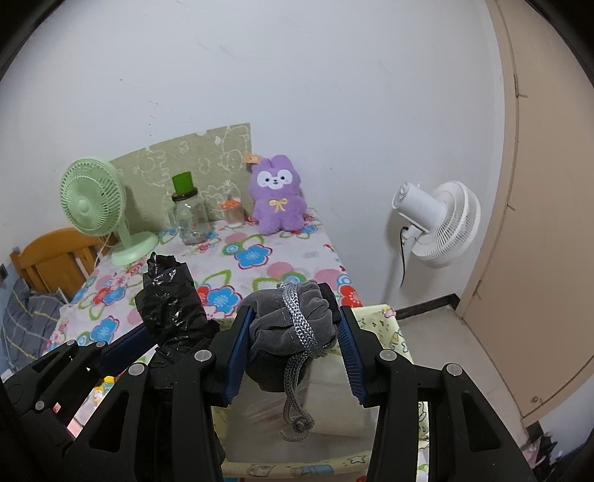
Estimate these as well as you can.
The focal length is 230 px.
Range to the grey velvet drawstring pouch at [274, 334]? 9.8 centimetres.
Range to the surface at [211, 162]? 59.4 centimetres.
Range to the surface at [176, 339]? 11.3 centimetres.
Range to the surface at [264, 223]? 55.9 centimetres.
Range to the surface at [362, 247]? 82.3 centimetres.
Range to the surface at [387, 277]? 92.7 centimetres.
